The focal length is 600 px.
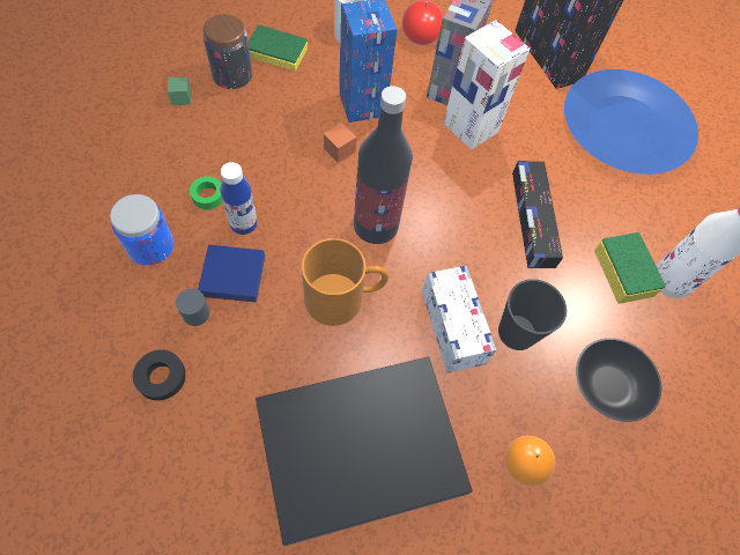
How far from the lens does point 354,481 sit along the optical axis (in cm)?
79.2

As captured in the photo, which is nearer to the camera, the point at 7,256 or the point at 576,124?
the point at 7,256

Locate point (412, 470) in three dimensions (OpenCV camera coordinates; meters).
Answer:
(0.056, 0.256, 0.803)

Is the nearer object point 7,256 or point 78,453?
point 78,453

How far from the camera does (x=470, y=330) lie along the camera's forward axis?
863 millimetres

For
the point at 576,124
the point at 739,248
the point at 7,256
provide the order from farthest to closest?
the point at 576,124 → the point at 7,256 → the point at 739,248

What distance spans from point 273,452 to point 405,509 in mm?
187

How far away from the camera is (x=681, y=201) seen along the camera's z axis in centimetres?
107.1

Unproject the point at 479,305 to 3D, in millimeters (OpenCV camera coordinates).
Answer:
(159, 41, 881)

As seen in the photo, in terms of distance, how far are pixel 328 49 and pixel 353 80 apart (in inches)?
8.50

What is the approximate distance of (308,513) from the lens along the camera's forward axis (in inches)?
30.34

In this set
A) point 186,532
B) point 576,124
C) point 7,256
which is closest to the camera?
point 186,532

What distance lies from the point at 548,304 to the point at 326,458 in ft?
1.27

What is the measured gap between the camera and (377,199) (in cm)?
87.8

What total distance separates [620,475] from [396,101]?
59.9cm

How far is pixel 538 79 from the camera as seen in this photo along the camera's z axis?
1.18 m

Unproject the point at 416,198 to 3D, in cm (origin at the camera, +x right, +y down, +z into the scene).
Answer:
(8.1, -13.6, 103.9)

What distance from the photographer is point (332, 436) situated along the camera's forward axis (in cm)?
81.6

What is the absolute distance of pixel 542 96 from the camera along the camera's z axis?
1.16 metres

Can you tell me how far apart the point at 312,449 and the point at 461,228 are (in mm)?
442

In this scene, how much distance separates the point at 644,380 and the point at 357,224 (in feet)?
1.63

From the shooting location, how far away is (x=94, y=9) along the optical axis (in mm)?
1192

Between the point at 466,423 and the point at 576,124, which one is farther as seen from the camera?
the point at 576,124
